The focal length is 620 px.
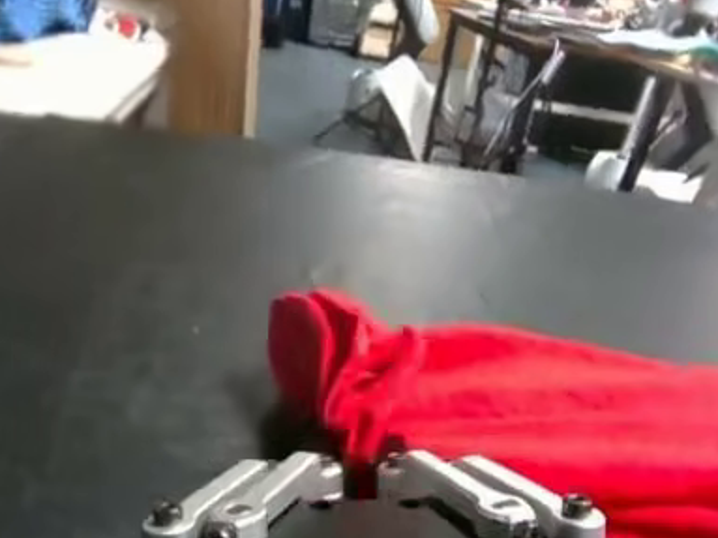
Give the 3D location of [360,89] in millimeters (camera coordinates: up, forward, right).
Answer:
(1101, 3843, 7)

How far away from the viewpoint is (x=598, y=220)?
1.640 feet

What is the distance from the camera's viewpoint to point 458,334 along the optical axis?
27.2 centimetres

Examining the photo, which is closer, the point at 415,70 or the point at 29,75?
the point at 29,75

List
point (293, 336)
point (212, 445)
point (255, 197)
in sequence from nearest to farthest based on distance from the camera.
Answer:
point (212, 445), point (293, 336), point (255, 197)

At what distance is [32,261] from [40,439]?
0.430 ft

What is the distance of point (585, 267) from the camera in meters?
0.42

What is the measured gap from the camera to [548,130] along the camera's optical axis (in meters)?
3.92

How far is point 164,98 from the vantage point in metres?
1.03

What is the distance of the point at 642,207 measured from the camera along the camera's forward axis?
545 mm

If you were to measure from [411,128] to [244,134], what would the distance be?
2330mm

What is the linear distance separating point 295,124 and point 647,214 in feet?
10.30

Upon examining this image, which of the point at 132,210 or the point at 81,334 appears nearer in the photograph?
the point at 81,334

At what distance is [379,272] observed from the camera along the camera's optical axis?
14.20 inches

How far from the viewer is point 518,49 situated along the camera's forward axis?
7.016 feet

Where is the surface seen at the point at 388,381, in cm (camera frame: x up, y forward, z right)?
(-4.7, 25.6, 1.2)

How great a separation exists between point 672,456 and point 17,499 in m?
0.22

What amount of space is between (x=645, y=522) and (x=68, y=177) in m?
0.38

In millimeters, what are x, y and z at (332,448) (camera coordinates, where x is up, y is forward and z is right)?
(-72, 243, -11)

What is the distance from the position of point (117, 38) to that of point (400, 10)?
305.2 centimetres

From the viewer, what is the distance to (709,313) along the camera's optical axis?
388 mm

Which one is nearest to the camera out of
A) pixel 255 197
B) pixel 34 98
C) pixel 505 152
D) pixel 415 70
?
pixel 255 197
